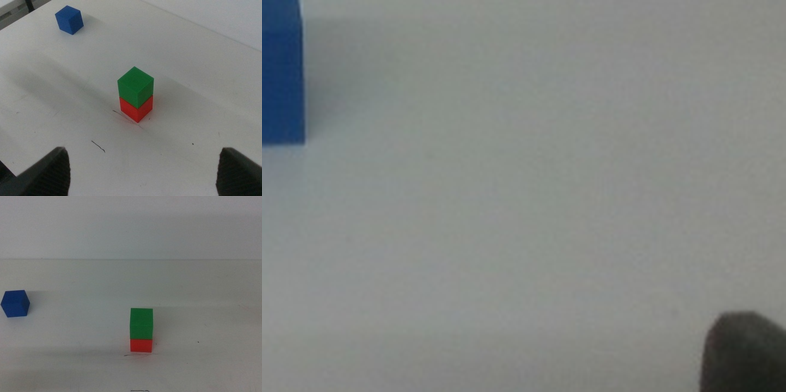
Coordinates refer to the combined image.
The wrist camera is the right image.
### what depth is the spot at pixel (313, 263) at
~34.9 centimeters.

### how far away is the spot at pixel (480, 352) from the spot at pixel (325, 132)
~12.5 centimeters.

### I want to know how far the spot at pixel (727, 48) is from the camera.
~48.5 centimeters.

### what is distance of the spot at pixel (334, 249) to the camera
~35.7 centimeters.

### Range to the spot at pixel (631, 225)?
~38.1 centimeters.

### How far back from the lens is the spot at pixel (325, 132)?
~41.0 centimeters.

### Give me the depth of the spot at pixel (480, 352).
~32.7 centimeters.

